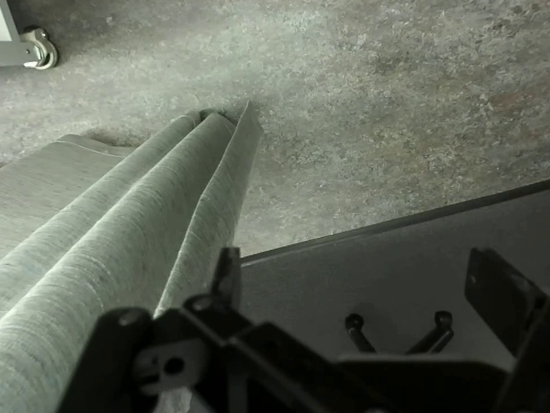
1. The dark-edged grey wall at <338, 275> — depth?
Roughly 150 centimetres
2. Does the gap between the lens and pixel <124, 88> exceed 240 centimetres?
No
3. Pixel <238, 371> to pixel <387, 257>, how far?
Roughly 145 centimetres
4. What is the distance between the camera and pixel <319, 305>?
Roughly 154 centimetres
5. Pixel <238, 371> and pixel <410, 153>: which of them is farther from the lens?
Pixel <410, 153>
6. Work out how far pixel <491, 115> is from the camera's viewpoint.
Roughly 132 centimetres
7. From where this photo was taken, how far away is pixel <393, 195>?
Roughly 141 centimetres
